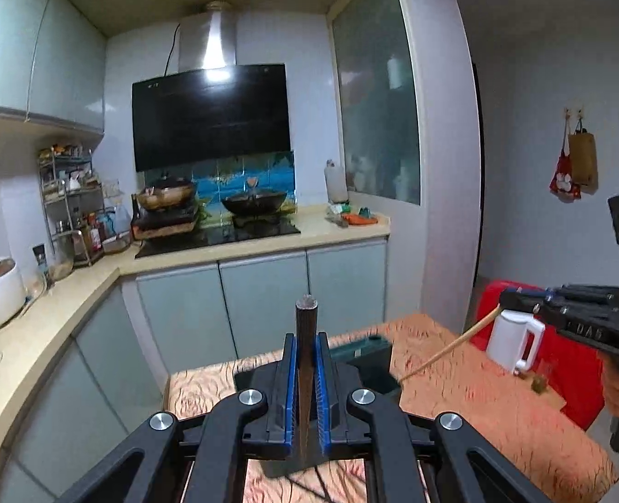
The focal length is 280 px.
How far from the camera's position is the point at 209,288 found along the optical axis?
43.56 inches

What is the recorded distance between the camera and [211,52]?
122.3 centimetres

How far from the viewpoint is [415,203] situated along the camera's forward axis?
1.046 m

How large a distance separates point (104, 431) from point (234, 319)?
727 mm

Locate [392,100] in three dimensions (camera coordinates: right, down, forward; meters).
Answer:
(0.350, -0.647, 1.046)

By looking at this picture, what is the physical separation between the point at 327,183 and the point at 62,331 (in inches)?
59.13

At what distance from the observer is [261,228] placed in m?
1.335

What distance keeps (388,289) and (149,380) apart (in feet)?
4.044

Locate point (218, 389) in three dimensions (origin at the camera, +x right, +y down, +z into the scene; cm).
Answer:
(-18.0, 27.0, 49.2)

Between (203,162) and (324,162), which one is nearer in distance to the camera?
(203,162)

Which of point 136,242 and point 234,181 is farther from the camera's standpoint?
point 234,181

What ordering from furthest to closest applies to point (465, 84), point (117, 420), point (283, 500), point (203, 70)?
point (203, 70)
point (465, 84)
point (117, 420)
point (283, 500)

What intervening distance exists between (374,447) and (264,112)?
156.4 centimetres

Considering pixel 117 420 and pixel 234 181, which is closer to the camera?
pixel 117 420

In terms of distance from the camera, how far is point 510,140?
1.700 m

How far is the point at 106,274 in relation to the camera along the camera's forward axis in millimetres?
878

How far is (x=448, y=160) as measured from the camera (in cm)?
94.0

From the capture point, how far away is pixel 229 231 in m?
1.324

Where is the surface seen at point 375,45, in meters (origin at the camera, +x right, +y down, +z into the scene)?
(0.310, -0.972, 1.046)

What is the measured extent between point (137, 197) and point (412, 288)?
1.307 m

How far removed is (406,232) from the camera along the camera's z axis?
1123 millimetres

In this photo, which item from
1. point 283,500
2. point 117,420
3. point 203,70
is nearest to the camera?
point 283,500

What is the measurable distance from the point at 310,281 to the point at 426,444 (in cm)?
116.7
